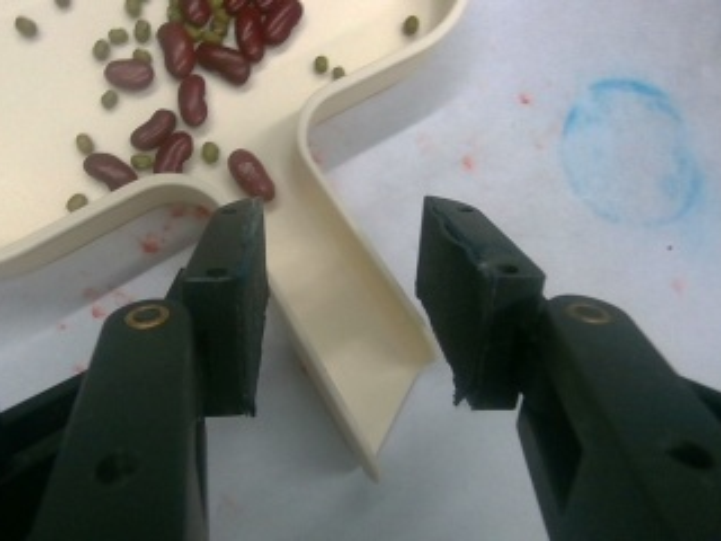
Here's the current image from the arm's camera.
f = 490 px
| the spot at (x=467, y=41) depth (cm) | 16 |
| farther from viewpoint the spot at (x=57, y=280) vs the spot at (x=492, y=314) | spot at (x=57, y=280) |
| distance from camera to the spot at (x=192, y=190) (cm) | 12 |
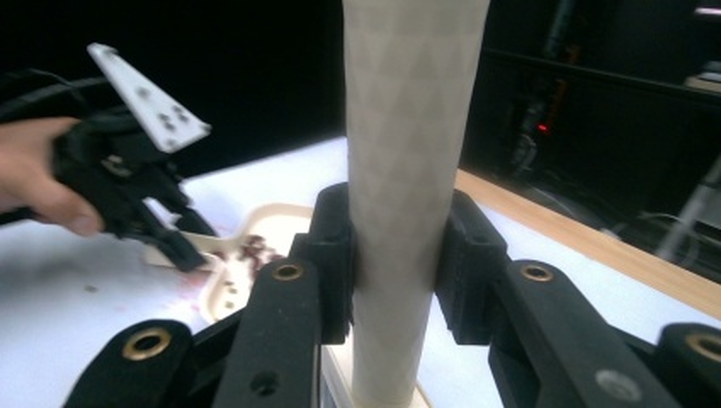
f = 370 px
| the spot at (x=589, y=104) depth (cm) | 162 |
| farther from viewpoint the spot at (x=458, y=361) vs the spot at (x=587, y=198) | spot at (x=587, y=198) |
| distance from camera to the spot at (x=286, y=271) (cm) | 7 |
